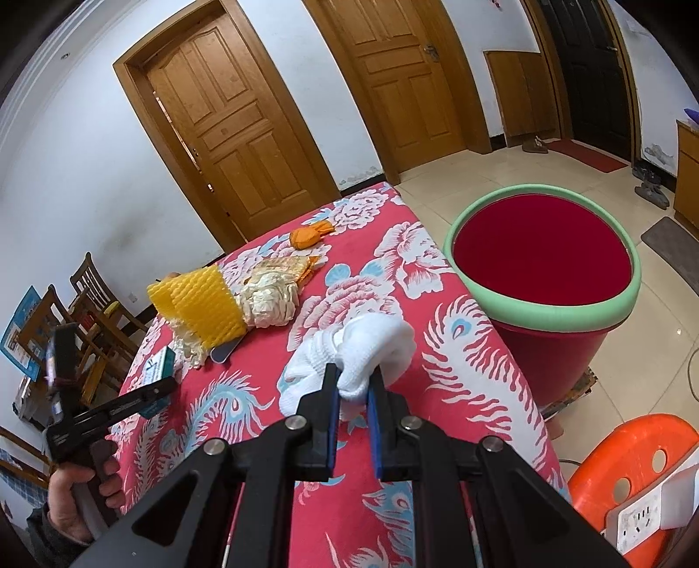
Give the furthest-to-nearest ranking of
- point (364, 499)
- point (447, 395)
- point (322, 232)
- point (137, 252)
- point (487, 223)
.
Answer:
point (137, 252) → point (322, 232) → point (487, 223) → point (447, 395) → point (364, 499)

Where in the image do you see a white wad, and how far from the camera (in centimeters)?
(367, 350), 11.3 centimeters

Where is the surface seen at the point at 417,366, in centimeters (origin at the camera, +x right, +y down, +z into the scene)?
(4.7, 4.4, 18.1)

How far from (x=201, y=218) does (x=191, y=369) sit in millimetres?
1805

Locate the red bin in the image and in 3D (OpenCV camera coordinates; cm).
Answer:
(542, 254), at (29.1, -7.5, 32.6)

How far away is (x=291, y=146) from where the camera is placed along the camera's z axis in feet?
5.566

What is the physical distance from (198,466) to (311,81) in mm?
1915

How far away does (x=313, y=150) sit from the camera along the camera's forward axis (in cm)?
158.5

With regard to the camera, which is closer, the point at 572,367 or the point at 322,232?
the point at 572,367

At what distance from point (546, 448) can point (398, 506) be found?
3.55 inches

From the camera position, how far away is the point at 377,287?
0.848ft

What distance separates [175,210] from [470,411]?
2132 mm

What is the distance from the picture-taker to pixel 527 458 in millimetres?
106

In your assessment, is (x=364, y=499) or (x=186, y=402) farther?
(x=186, y=402)

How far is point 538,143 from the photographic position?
1.454m

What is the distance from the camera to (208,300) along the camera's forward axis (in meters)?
0.235

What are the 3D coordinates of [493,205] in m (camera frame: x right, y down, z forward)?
(0.198, -0.136, 0.317)

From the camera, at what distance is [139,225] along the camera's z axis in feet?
5.098

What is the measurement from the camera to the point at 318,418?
0.081 metres
